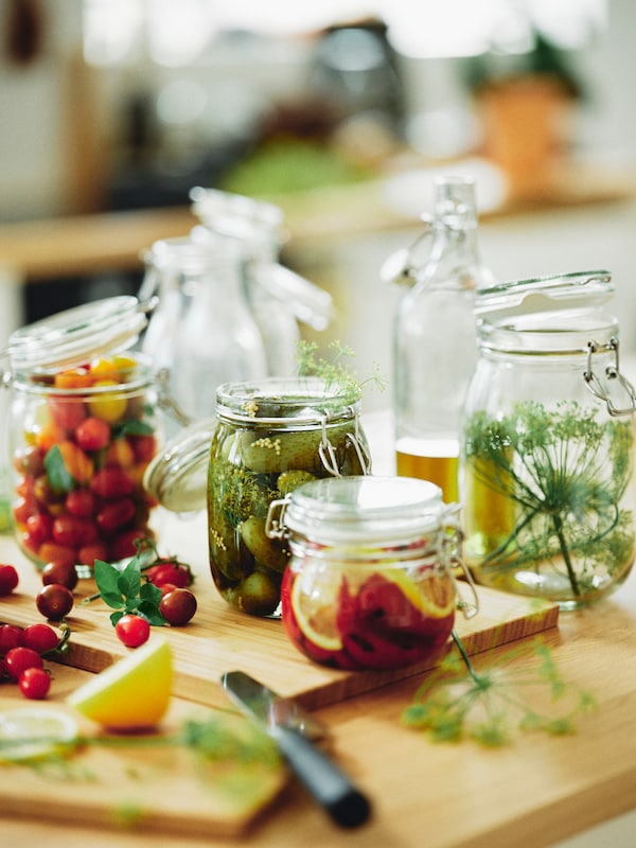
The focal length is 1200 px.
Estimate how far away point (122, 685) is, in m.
0.82
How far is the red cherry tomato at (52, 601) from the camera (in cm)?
102.8
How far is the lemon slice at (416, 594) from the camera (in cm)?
87.1
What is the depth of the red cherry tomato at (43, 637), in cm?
96.1
